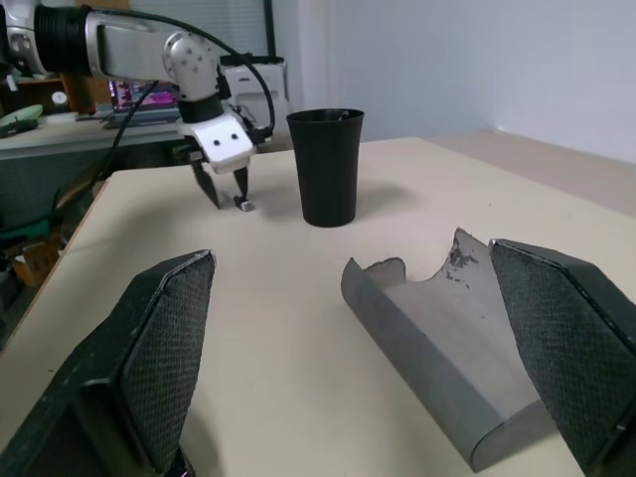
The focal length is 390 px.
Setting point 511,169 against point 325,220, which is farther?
point 511,169

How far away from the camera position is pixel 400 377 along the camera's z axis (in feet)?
0.769

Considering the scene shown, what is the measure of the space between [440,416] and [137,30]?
40.0cm

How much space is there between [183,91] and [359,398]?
34.0cm

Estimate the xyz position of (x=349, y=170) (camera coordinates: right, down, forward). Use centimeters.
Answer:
(3.6, -6.9, 40.8)

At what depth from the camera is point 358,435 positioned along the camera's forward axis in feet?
0.658

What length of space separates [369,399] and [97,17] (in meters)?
0.393

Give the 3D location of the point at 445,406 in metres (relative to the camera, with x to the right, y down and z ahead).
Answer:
(0.065, 0.085, 0.196)

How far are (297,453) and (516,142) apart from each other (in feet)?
2.358

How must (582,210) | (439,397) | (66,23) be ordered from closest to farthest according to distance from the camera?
(439,397), (66,23), (582,210)

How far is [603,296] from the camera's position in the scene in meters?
0.065

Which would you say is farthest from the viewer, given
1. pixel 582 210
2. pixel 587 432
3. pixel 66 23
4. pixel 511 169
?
pixel 511 169

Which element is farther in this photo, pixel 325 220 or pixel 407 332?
pixel 325 220

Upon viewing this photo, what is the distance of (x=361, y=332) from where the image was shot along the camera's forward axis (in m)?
0.273

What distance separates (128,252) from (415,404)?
317mm

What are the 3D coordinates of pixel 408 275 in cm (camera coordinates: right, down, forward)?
(8.0, 3.3, 33.6)

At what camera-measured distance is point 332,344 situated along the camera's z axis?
26.4cm

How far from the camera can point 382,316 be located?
0.251 m

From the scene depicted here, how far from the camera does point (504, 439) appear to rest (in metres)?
0.177

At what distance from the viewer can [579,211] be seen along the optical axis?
1.427ft

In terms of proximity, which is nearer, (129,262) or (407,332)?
(407,332)

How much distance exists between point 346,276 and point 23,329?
24.9 cm

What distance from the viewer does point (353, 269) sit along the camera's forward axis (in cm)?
28.0
